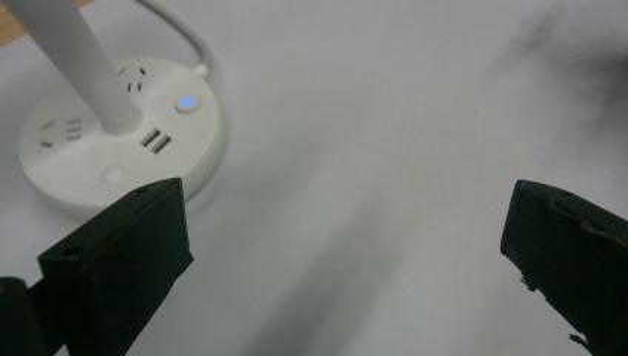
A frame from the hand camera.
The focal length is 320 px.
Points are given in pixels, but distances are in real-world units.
<question>what is distance between the spot at pixel (122, 48) and the spot at pixel (328, 48)
Tell me briefly.</question>
<answer>Looks like 174 mm.</answer>
<question>How far is the small blue light from me, looking through this camera? Answer in a sentence.</question>
<answer>It's roughly 206 mm from the lens.</answer>
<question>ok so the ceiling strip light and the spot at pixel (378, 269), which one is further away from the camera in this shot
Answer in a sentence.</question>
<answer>This image doesn't seem to have a ceiling strip light in it.</answer>
<question>If I'm looking through this camera, how far away is the spot at pixel (590, 58)? Answer in a sentence.</question>
<answer>It's about 304 mm away.</answer>
